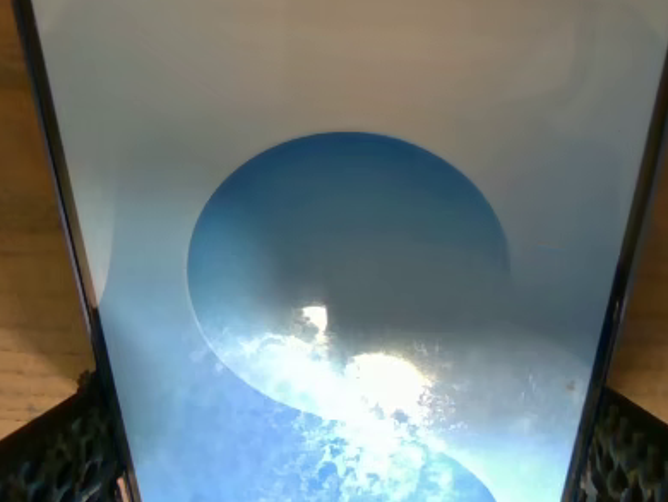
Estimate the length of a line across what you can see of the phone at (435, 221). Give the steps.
Actual size ≈ 7.7 cm
Edge pixels: (65, 221), (643, 221)
Apparent size = 643 - 65 = 578 px
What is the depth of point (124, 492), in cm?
9.5
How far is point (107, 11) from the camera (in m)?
0.062
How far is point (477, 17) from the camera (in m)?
0.061
